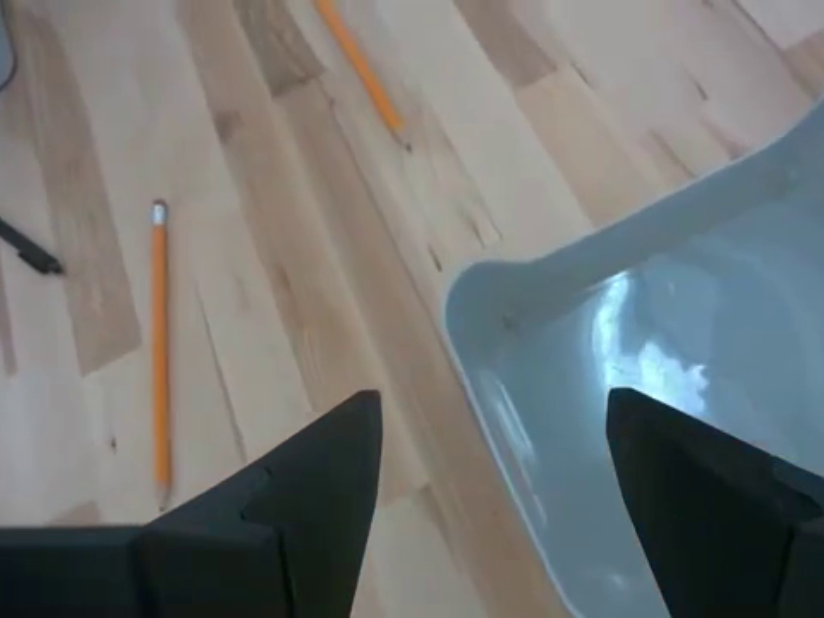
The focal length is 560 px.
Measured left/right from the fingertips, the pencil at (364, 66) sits 5.9 cm to the left.
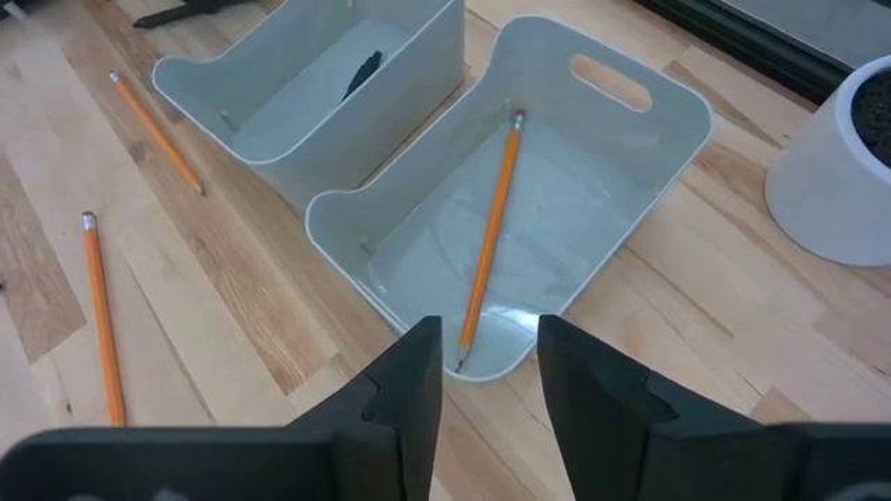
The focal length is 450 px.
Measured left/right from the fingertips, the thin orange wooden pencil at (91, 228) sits 29.1 cm to the left.
